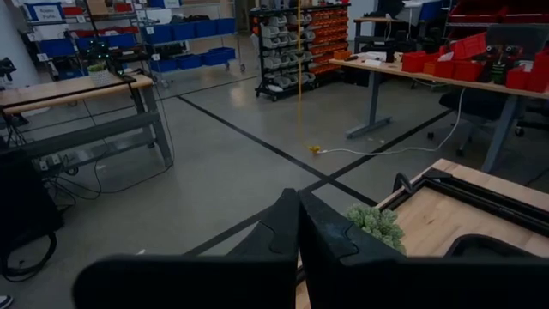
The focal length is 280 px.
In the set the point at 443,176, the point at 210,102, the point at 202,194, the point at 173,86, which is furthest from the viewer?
the point at 173,86

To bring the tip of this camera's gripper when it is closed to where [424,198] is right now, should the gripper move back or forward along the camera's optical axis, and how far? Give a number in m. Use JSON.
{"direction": "forward", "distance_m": 0.644}

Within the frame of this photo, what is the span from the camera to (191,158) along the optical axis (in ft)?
9.445

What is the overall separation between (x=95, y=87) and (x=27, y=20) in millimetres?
2562

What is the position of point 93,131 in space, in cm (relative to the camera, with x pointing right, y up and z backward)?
(-134.7, 18.6, -202.4)

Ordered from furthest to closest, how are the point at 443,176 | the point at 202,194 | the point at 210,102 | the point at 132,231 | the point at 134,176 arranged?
the point at 210,102 → the point at 134,176 → the point at 202,194 → the point at 132,231 → the point at 443,176

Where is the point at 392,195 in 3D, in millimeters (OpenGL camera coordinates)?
(317, -104, -755)

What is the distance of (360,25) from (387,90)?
141.2 centimetres

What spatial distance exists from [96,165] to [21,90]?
41.54 inches

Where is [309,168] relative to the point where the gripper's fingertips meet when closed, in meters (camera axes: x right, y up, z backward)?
(0.294, -0.088, -2.467)

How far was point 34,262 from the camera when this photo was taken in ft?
5.618

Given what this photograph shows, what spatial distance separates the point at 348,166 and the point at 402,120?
1300 mm

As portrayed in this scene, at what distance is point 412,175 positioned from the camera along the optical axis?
7.756ft

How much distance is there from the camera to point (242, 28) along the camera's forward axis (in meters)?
6.325

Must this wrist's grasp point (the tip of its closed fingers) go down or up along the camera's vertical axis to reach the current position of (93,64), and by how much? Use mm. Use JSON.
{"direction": "up", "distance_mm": 707}

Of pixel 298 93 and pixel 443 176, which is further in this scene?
pixel 298 93

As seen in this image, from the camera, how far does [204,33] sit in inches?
211.97

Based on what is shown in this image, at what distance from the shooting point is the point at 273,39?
4160 mm

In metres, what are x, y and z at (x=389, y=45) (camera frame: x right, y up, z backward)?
(1.077, 1.063, -2.618)

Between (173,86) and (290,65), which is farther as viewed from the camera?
(173,86)

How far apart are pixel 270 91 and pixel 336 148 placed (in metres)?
1.933

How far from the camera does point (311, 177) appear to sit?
244.6 centimetres

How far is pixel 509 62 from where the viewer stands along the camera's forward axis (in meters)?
1.753

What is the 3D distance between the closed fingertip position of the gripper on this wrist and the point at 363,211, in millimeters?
446

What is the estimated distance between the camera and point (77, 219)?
210.2 centimetres

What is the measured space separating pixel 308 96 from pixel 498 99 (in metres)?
2.667

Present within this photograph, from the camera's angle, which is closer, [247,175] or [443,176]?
[443,176]
